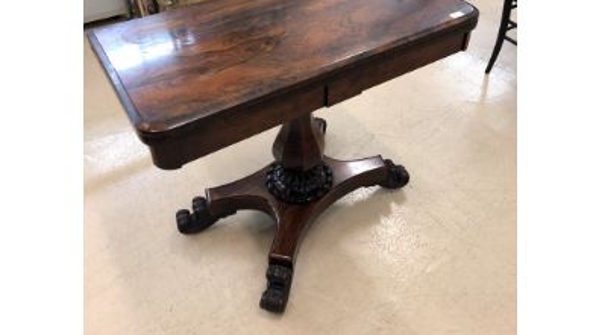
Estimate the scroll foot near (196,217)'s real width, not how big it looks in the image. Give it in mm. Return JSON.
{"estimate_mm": 95}

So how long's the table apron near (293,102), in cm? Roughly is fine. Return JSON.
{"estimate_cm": 77}

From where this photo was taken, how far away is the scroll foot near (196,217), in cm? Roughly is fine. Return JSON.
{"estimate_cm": 189}

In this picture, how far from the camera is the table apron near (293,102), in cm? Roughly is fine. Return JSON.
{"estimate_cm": 140}

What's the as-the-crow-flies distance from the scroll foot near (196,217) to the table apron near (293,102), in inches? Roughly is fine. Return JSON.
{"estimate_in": 27}

